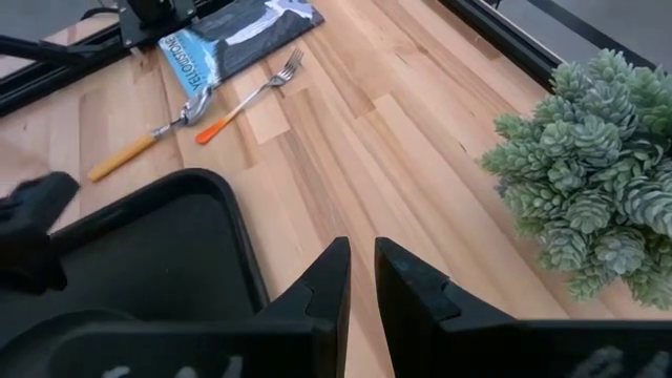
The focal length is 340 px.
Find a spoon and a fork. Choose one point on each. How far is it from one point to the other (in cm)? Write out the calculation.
Spoon: at (194, 108), depth ≈ 43.5 cm
Fork: at (284, 77), depth ≈ 44.3 cm
Offset across the image ≈ 12.1 cm
Depth offset = 44.3 - 43.5 = 0.8 cm
Straight-line distance = √(offset across the image² + depth offset²) = √(12.1² + 0.8²) = 12.1 cm
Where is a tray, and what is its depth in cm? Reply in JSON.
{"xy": [158, 255], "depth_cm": 35.4}
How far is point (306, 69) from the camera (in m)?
0.445
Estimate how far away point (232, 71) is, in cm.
46.6
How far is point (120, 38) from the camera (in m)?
0.549
